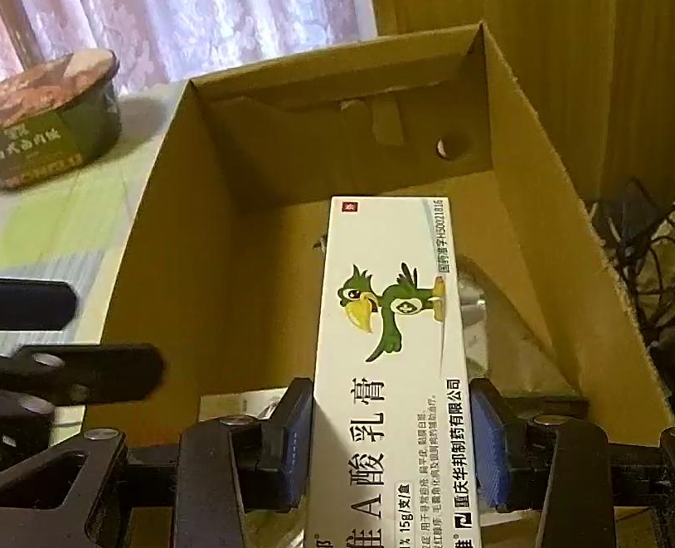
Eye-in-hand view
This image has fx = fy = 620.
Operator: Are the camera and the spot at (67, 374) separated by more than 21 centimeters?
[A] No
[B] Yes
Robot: [A]
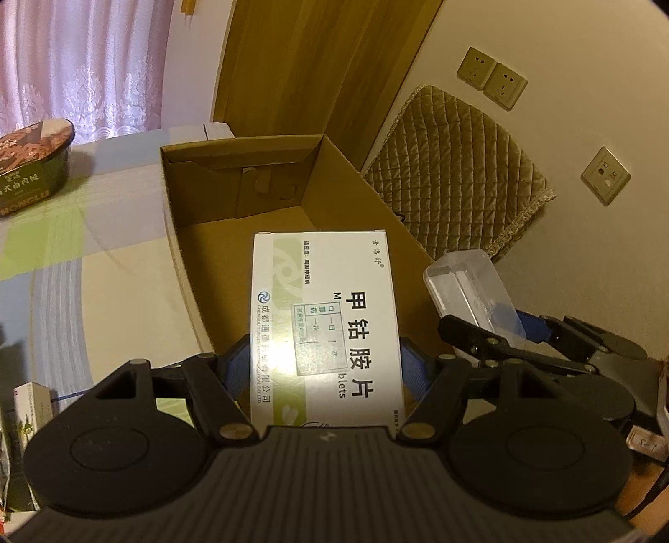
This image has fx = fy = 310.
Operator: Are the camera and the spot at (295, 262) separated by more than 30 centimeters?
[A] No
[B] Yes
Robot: [A]
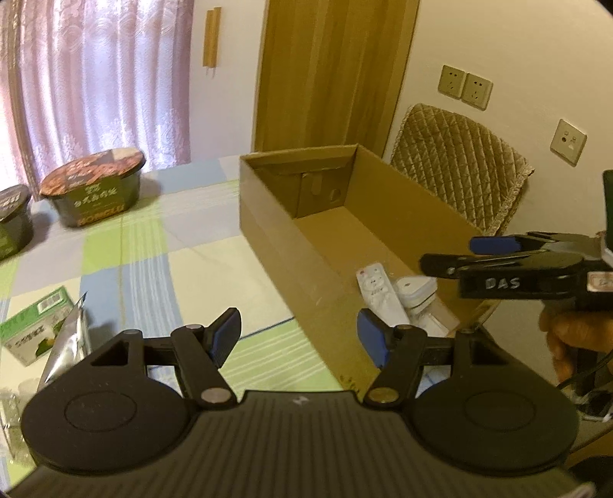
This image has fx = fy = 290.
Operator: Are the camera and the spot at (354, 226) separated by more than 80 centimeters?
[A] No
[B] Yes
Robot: [A]
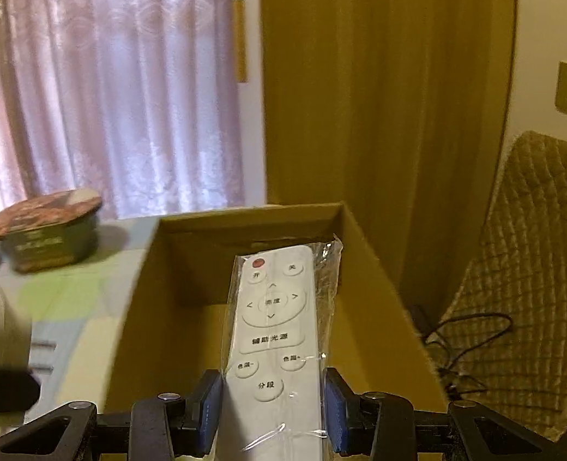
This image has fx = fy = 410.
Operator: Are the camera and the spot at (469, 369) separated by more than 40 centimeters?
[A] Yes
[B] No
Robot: [A]
